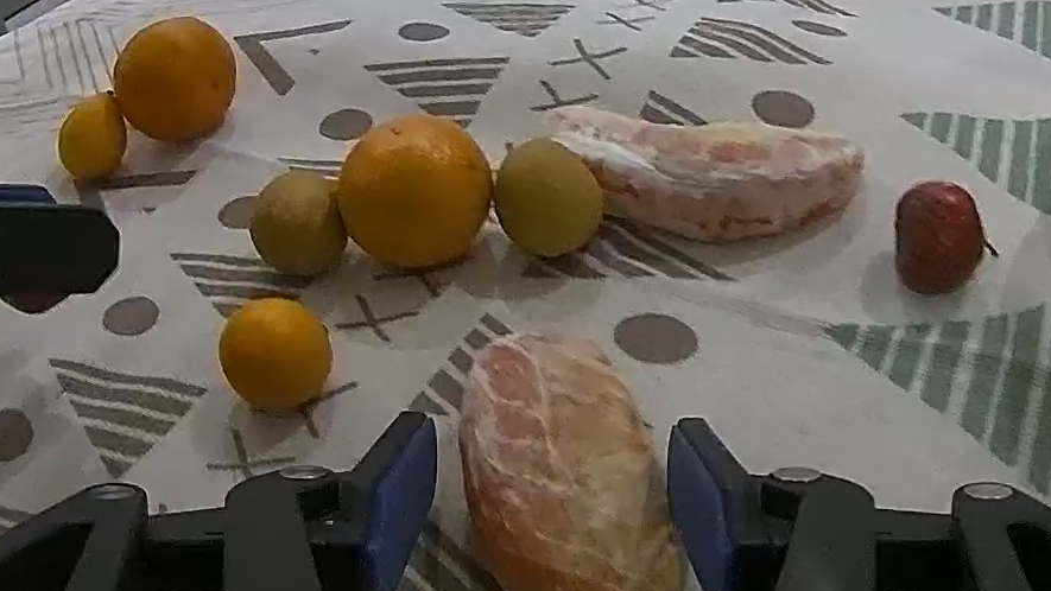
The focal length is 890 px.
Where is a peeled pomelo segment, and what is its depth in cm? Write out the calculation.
Location: (569, 484)
Edges: (468, 511), (657, 466)
Apparent size = √((657 - 468)² + (511 - 466)²) = 194 px
Physical size ≈ 2.9 cm
Distance = focal length · physical size / apparent size = 890 · 2.9 / 194 = 13.3 cm
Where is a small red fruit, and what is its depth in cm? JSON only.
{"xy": [938, 236], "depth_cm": 18.8}
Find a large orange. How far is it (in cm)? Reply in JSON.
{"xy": [415, 191], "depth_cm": 20.4}
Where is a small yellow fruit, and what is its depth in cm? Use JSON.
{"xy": [94, 139], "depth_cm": 25.9}
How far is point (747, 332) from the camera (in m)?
0.194
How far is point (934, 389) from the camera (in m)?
0.174
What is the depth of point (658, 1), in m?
0.311
